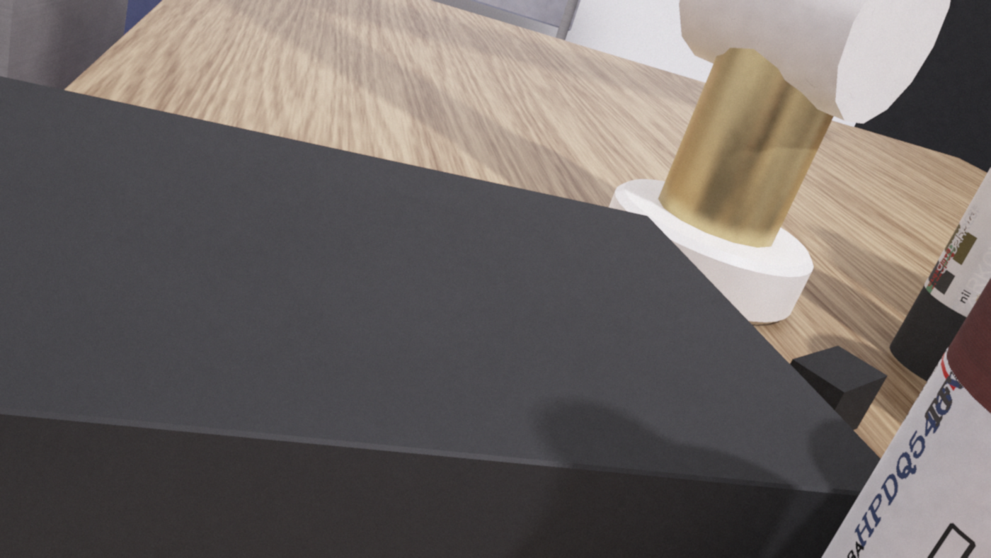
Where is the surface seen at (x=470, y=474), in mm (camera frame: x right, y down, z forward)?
(-5, 40, 178)

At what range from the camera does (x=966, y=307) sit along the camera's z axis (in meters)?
0.436

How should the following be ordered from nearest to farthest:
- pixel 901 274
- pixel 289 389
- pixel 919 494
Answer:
pixel 919 494
pixel 289 389
pixel 901 274

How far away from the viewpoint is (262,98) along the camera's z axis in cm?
54.0

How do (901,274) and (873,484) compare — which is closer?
(873,484)

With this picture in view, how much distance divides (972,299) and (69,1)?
1.003 metres

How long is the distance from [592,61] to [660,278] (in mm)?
868

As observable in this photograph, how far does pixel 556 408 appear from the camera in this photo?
0.664 feet

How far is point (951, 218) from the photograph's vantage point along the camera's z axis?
2.960 ft

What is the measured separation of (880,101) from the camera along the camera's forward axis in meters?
0.424

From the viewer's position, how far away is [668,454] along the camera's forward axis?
20.0 centimetres

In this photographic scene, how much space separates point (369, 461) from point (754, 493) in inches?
3.63

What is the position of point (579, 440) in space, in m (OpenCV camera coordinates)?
(0.019, 0.036, 0.193)

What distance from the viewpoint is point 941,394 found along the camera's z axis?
0.143 meters

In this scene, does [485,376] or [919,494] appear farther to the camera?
[485,376]

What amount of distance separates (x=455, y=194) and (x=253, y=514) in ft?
0.558

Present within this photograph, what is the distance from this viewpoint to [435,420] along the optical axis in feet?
0.600

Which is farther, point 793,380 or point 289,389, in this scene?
point 793,380

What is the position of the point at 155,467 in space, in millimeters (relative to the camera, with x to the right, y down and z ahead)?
(-63, 35, 159)

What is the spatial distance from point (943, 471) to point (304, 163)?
8.79 inches

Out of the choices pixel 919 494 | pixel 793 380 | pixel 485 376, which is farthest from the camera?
pixel 793 380

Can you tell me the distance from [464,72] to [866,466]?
2.106 feet

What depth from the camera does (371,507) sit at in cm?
17.6
